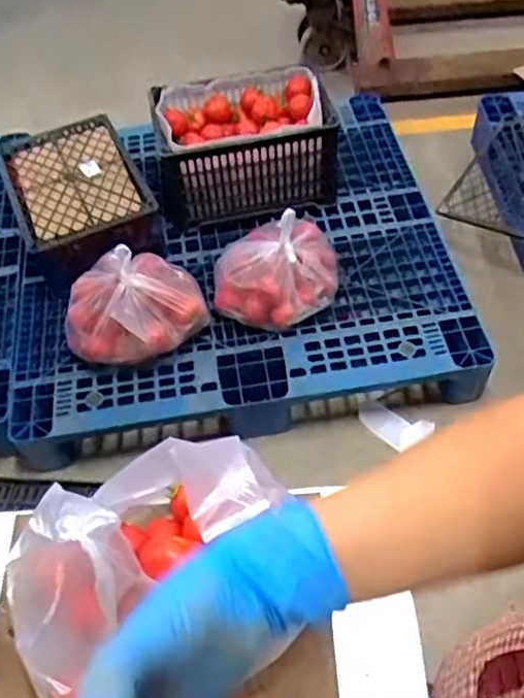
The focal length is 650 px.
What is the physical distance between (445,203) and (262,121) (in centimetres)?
55.9

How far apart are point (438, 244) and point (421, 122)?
78.6 centimetres

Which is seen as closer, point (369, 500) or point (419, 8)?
point (369, 500)

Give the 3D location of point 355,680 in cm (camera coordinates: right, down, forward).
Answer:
(11.7, 41.5, 81.3)

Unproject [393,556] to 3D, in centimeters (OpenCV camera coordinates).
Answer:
(6.8, 10.6, 33.3)

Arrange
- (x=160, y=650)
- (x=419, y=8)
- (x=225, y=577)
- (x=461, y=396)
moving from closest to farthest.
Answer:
(x=160, y=650) < (x=225, y=577) < (x=461, y=396) < (x=419, y=8)

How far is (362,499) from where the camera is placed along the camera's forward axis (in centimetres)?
33.5

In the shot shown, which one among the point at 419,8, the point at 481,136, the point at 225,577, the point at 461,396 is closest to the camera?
the point at 225,577

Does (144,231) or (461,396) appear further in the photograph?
(144,231)

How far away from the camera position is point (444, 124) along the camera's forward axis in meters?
2.332

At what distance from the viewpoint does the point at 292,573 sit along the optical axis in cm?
32.4

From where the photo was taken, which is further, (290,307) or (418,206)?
(418,206)

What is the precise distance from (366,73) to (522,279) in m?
0.979

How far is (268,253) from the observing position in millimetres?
1512

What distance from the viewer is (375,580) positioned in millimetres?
335

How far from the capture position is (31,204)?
5.384ft

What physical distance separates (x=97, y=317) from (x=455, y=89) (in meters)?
1.494

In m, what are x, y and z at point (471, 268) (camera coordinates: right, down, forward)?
(0.570, -0.218, 1.761)

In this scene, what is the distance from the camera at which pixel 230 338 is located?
1567 mm

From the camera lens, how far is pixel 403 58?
2.181m

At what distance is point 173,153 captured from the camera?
159.6 cm

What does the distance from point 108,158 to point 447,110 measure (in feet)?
3.955

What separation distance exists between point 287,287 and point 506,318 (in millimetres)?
650
